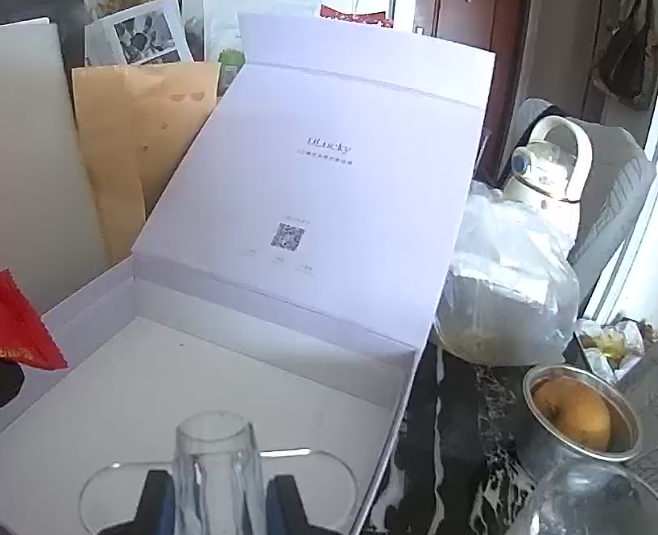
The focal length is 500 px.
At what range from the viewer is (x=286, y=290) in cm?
33.3

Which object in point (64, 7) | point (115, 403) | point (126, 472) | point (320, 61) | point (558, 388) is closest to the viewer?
point (126, 472)

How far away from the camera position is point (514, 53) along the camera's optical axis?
11.693ft

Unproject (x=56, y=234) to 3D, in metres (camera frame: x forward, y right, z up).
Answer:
(0.341, -0.207, 0.032)

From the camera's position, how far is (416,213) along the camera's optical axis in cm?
35.6

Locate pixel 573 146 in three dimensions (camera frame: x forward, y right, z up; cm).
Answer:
(49.6, 27.7, 14.3)

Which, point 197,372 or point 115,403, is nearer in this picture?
point 115,403

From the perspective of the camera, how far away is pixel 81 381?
30.2 centimetres

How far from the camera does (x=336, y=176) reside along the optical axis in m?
0.374

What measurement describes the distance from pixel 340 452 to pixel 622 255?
79.95 inches

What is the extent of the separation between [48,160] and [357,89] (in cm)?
26.3

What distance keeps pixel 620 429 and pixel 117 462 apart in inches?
13.26

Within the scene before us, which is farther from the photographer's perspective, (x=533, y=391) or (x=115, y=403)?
(x=533, y=391)

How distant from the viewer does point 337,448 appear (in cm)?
29.7

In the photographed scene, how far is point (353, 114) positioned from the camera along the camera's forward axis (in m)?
0.405

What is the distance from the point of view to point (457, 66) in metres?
0.384

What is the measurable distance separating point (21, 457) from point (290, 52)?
0.396 meters
